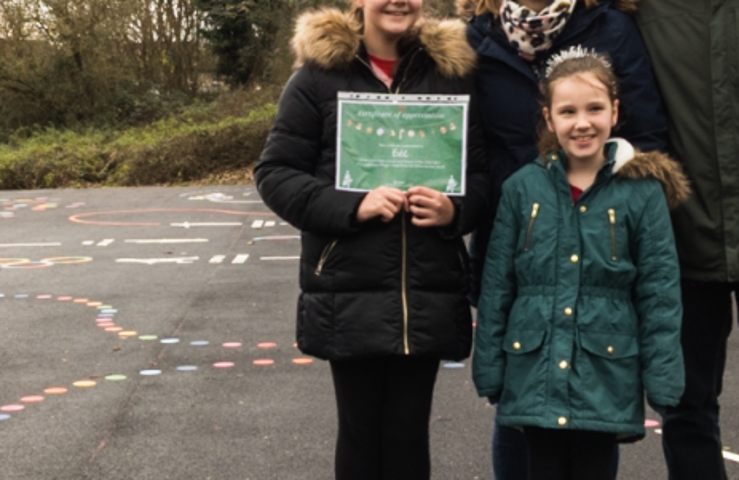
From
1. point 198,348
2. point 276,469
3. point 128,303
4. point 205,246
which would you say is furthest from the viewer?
point 205,246

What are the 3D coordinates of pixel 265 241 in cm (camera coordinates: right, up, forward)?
(-113, -2, 1356)

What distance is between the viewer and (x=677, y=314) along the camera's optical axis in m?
3.36

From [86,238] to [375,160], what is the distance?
37.4ft

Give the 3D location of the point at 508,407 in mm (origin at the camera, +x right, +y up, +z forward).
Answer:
(378, -458, 3426)

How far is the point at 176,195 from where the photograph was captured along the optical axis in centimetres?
2032

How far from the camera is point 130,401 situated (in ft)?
20.9

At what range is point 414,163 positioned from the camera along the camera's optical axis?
3.45 meters

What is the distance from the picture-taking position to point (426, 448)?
3.60 metres

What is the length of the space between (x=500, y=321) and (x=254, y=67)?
28916mm

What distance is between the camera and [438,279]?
3.47 m

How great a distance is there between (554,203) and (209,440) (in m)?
2.65

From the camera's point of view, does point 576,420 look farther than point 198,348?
No

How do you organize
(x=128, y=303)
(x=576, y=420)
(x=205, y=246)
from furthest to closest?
(x=205, y=246) → (x=128, y=303) → (x=576, y=420)

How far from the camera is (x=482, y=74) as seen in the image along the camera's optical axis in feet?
11.9

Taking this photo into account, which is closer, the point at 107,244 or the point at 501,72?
the point at 501,72

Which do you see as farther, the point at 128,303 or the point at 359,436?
the point at 128,303

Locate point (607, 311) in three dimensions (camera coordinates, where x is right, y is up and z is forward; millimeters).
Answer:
(630, -192, 3364)

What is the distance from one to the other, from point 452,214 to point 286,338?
4710 mm

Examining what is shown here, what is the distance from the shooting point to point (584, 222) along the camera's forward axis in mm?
3396

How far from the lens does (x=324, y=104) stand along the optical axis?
11.5ft

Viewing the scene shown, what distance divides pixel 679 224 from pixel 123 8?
99.0ft

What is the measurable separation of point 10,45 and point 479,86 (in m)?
30.1
